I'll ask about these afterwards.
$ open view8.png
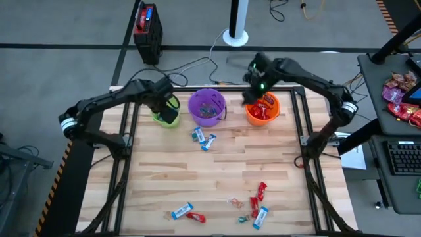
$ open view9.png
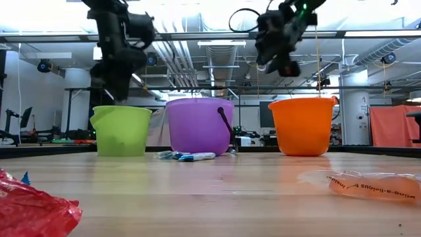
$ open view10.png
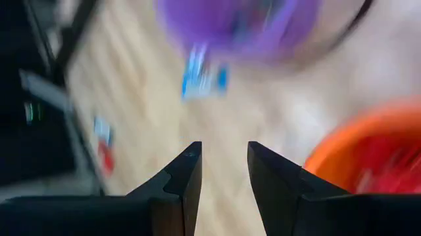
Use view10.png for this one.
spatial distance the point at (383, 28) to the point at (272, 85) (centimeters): 14
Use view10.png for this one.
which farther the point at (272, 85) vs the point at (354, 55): point at (272, 85)
